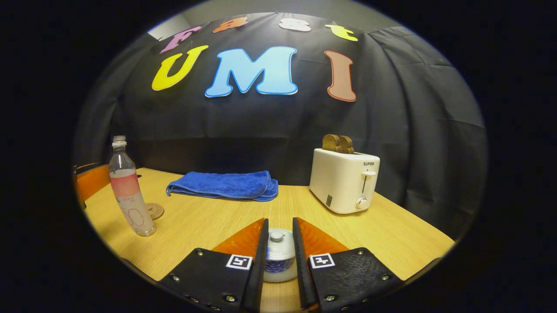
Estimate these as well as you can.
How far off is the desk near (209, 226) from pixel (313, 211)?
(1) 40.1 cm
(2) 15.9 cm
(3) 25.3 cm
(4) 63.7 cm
(3) 25.3 cm

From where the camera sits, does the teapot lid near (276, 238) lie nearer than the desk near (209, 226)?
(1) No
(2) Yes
(2) Yes

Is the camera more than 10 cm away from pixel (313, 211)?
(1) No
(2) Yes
(2) Yes

